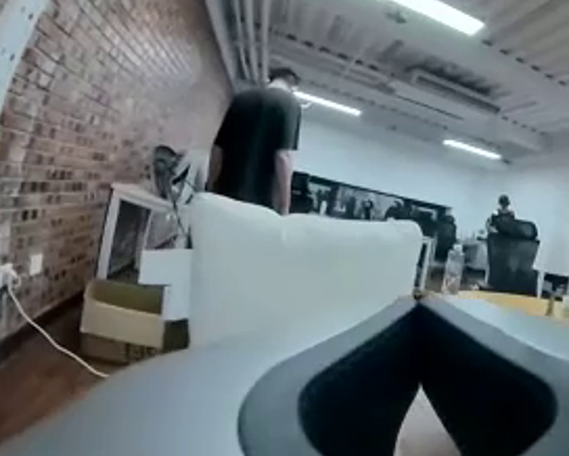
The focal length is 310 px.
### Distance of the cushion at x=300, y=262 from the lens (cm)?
Approximately 52.8 cm.

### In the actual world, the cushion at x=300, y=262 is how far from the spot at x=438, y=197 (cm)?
Approximately 419.6 cm.

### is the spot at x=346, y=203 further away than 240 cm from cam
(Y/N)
Y.

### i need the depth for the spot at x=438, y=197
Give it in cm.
Approximately 413.8 cm.

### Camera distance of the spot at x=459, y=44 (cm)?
Approximately 237.7 cm.

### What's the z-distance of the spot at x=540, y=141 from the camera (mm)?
Approximately 3308 mm.

